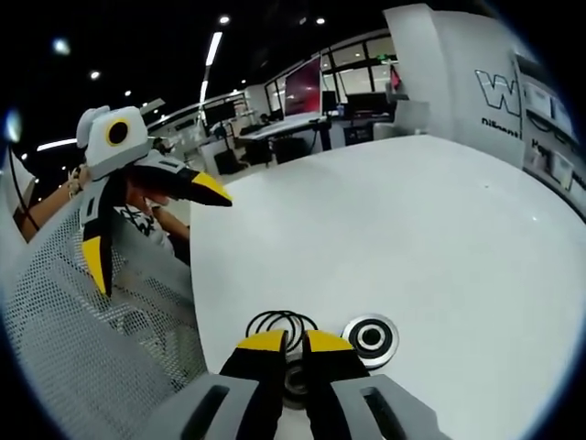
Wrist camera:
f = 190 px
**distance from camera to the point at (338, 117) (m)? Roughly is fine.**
1.82 m.

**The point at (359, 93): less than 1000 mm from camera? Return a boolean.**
False

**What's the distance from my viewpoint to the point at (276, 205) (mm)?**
339 mm.

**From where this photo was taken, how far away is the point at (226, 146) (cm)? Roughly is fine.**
311 cm.

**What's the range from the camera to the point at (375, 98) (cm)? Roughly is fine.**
219 cm.

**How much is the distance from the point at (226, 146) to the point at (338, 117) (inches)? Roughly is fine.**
85 in.

